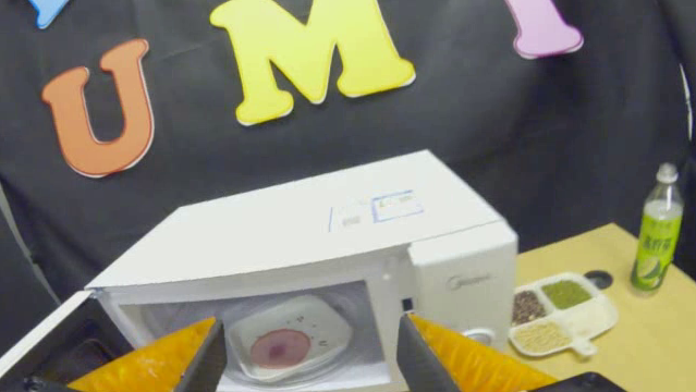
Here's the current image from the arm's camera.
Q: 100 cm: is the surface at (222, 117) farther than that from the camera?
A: no
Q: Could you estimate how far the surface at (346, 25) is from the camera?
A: about 62.2 cm
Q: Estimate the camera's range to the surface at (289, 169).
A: about 68.5 cm
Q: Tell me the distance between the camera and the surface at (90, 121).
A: about 61.1 cm
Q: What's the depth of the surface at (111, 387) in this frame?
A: about 7.4 cm
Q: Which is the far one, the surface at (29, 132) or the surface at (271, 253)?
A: the surface at (29, 132)
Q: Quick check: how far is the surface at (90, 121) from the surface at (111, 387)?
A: about 78.1 cm
